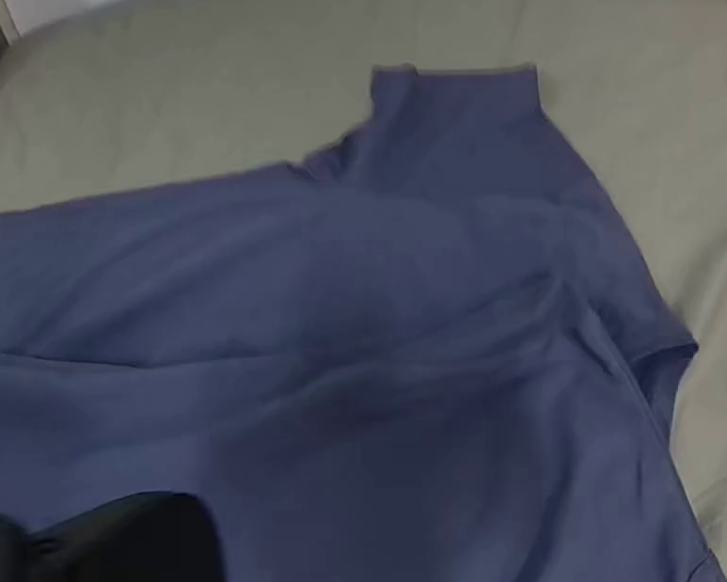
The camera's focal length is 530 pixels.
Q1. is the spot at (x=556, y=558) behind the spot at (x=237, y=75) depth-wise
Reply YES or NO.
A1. NO

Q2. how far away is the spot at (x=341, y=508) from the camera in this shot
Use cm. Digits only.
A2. 26.0

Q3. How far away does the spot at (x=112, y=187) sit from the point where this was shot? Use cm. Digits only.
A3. 49.2

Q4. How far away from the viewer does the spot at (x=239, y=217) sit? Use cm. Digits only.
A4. 41.8

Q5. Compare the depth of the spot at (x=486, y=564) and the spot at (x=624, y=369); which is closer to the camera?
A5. spot at (x=486, y=564)

